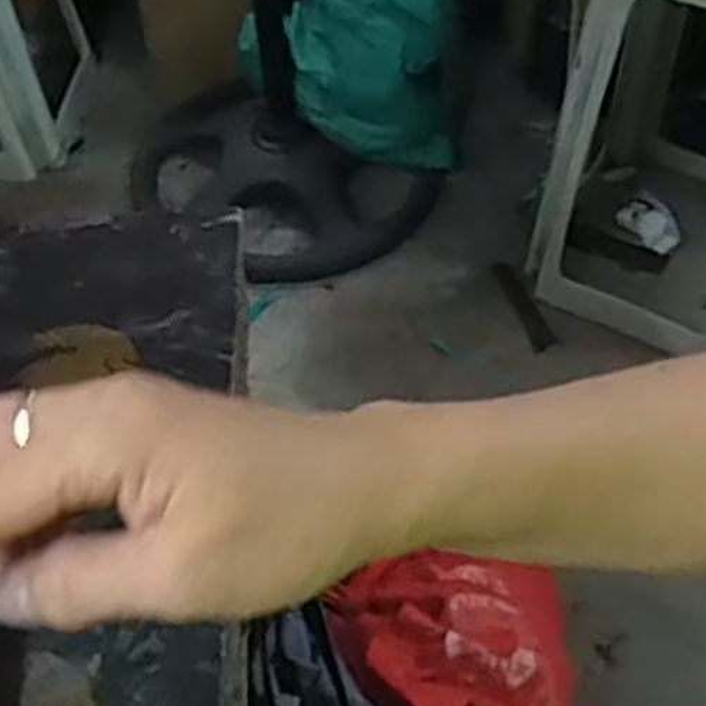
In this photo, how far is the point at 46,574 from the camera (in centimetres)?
29.5

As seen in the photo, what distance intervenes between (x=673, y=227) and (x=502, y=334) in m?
0.307

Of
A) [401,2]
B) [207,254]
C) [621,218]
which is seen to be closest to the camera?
[207,254]

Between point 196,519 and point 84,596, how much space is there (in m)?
0.035

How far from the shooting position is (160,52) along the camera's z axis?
187.6 centimetres

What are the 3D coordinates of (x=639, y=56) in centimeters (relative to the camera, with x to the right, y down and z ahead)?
(39.0, -40.3, 142.8)

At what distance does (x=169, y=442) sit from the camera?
29.0cm

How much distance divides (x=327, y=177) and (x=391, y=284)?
227 millimetres

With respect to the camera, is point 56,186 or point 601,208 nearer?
point 601,208

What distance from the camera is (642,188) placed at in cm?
159.9

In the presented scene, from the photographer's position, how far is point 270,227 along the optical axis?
5.432ft

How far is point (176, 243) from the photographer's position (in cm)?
56.9

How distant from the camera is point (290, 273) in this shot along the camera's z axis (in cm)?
167.3

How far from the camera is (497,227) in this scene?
156.6 centimetres

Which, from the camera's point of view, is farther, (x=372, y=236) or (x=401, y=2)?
(x=372, y=236)

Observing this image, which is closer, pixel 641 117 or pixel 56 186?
pixel 641 117

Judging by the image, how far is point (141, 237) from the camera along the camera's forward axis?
0.574 metres

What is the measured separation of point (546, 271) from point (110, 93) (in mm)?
915

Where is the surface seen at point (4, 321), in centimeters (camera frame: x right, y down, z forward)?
(-17.3, -1.6, 54.4)

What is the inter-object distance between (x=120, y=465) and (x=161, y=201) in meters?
1.489

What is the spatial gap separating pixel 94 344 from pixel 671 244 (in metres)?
1.170

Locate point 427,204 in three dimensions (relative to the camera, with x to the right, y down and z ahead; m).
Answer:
(0.115, -0.230, 1.656)

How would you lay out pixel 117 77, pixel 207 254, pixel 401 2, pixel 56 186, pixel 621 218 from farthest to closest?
pixel 117 77, pixel 56 186, pixel 621 218, pixel 401 2, pixel 207 254
